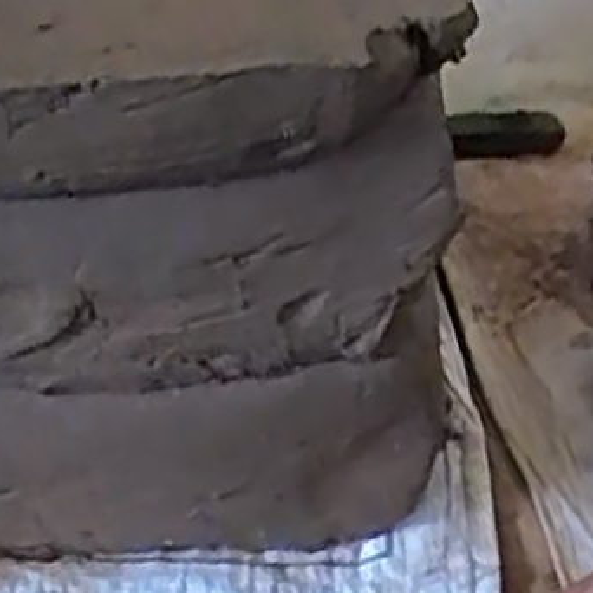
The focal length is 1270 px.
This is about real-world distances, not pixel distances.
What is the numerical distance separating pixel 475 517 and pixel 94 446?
21.4 cm

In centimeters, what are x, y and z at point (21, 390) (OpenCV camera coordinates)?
(-12.5, 4.3, 57.0)

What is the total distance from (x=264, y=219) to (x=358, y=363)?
3.68 inches

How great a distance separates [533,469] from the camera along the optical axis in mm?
712

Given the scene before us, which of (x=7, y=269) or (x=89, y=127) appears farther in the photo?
(x=7, y=269)

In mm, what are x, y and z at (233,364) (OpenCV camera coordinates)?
(-28, 30, 565)

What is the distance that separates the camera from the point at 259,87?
47.0cm

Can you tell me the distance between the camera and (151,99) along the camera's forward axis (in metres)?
0.464

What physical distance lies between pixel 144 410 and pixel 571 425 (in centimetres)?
27.5

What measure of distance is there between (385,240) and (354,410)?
0.309 ft

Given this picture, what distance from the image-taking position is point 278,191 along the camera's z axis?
50.8 centimetres

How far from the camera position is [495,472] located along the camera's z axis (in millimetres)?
704

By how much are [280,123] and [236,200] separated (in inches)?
1.53

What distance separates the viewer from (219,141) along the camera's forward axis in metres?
0.483

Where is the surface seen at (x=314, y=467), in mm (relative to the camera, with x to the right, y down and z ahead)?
(9, 82, 613)

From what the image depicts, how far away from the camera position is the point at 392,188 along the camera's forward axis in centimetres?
52.4

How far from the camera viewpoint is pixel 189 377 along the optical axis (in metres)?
0.567

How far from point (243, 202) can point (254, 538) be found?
8.60 inches

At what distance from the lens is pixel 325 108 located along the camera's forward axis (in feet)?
1.582
